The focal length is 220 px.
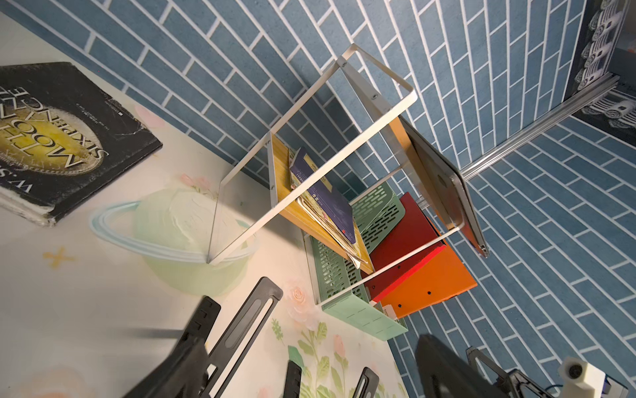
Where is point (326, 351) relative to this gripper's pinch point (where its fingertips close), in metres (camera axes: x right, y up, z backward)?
(0.035, -0.226, -0.385)

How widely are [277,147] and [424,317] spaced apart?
0.740 m

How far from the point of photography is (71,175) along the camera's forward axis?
0.865 feet

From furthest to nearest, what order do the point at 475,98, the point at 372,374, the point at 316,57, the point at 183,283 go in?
1. the point at 475,98
2. the point at 316,57
3. the point at 183,283
4. the point at 372,374

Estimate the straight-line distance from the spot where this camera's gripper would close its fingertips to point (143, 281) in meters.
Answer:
0.280

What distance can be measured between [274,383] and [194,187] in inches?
13.76

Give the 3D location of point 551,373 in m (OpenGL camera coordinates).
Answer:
(0.602, -0.372, -0.553)

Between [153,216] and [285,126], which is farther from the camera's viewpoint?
[285,126]

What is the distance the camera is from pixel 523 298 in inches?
24.93

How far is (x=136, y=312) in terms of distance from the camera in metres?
0.256

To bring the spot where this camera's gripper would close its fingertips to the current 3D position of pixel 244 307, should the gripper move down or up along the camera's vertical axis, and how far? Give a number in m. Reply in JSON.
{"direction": "down", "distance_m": 0.034}

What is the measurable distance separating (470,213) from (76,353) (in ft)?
1.390

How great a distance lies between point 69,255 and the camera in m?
0.238

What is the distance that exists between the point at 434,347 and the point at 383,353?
0.734 m

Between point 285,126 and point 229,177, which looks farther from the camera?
point 285,126

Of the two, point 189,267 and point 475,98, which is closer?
point 189,267

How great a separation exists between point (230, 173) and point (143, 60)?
0.240 m

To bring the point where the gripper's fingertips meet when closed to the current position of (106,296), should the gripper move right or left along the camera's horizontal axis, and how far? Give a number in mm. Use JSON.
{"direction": "left", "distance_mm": 223}

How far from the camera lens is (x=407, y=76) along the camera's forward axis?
537 mm

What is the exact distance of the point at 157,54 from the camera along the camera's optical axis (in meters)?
0.412

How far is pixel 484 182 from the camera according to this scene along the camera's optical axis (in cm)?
80.3

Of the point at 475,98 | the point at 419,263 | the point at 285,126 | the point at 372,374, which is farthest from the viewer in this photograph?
the point at 475,98

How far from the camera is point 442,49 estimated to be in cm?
51.1

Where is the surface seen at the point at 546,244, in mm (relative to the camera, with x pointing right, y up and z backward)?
(681, -82, -643)

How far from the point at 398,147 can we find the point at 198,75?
0.414 meters

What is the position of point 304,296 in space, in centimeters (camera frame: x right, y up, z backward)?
(-1.4, -18.1, -52.3)

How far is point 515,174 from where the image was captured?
752 millimetres
